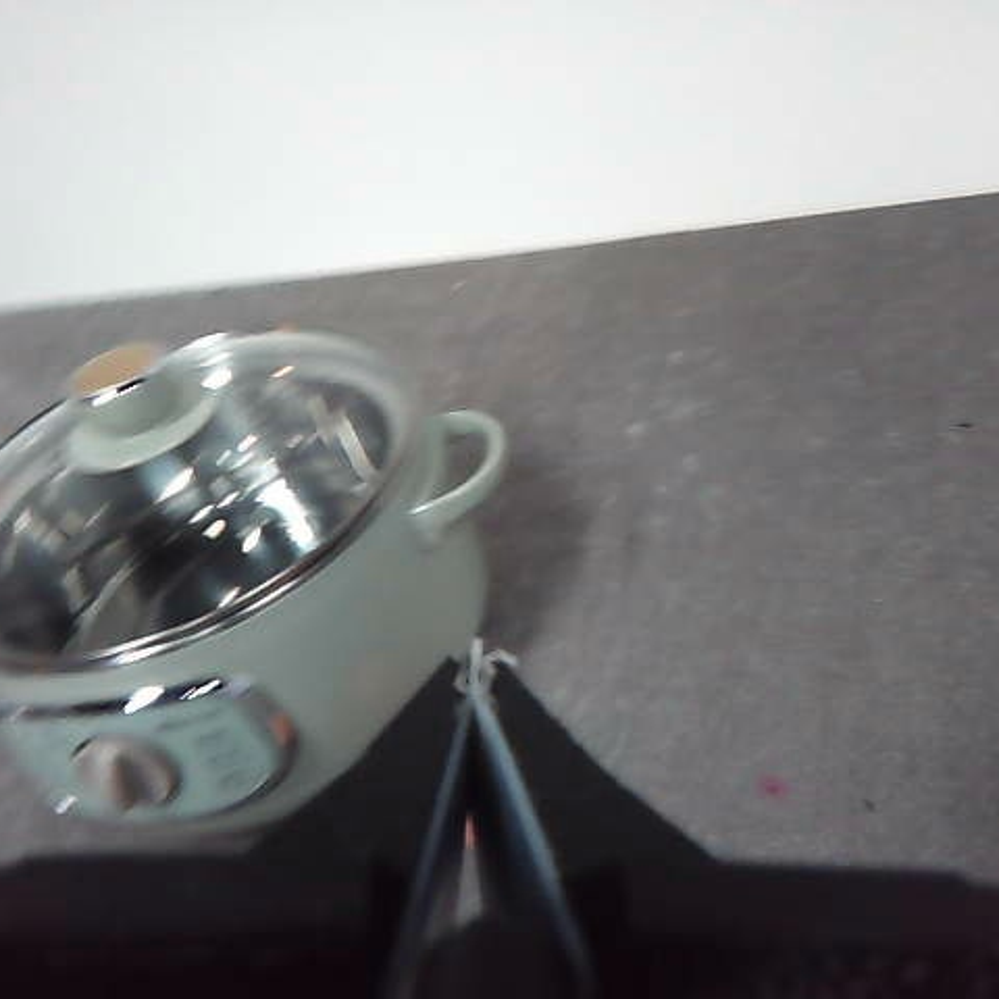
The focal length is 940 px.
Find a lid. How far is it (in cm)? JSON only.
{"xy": [196, 477], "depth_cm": 51.8}
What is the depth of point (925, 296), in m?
0.623
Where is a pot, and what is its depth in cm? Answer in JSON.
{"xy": [205, 573], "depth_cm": 53.4}
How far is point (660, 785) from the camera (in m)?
0.404
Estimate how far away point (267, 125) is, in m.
0.830
